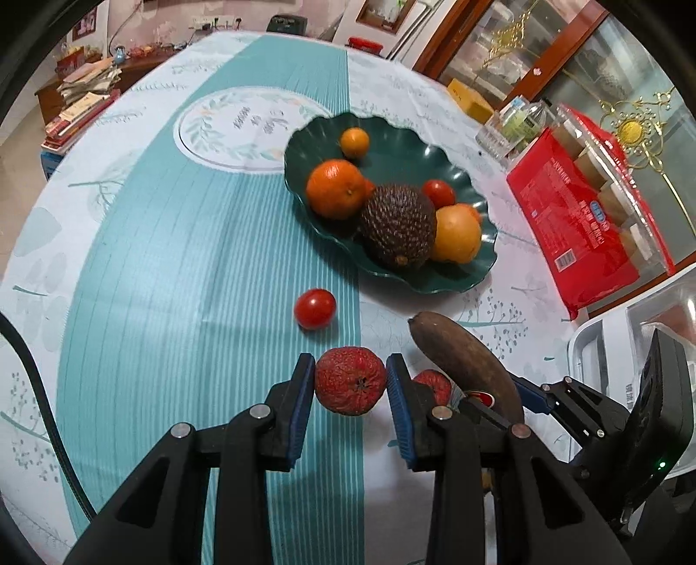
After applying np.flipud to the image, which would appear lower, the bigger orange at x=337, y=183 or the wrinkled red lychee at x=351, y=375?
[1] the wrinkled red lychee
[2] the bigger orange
2
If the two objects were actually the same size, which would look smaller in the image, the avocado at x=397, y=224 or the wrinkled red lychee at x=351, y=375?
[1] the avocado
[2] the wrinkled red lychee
1
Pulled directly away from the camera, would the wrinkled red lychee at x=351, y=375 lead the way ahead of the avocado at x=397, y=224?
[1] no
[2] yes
1
